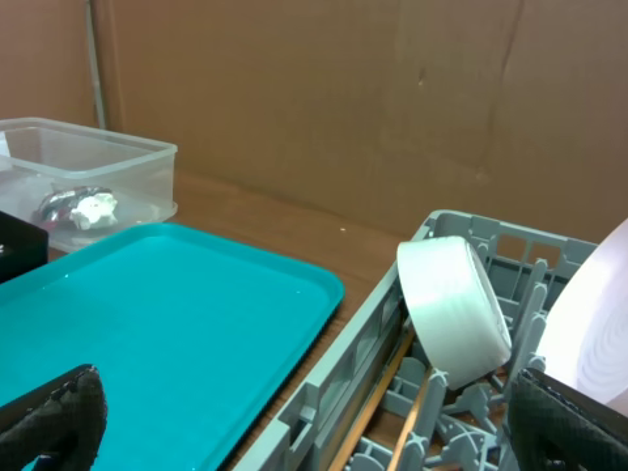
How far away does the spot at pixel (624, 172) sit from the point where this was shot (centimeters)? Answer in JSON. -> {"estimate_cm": 49.7}
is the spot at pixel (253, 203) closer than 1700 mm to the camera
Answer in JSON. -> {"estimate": true}
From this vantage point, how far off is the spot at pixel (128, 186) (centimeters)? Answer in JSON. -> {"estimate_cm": 54.4}
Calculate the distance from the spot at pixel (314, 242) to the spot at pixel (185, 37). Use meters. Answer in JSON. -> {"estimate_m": 0.467}
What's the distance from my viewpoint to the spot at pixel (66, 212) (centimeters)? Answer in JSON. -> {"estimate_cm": 49.8}
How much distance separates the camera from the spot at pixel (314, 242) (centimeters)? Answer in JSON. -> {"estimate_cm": 61.0}
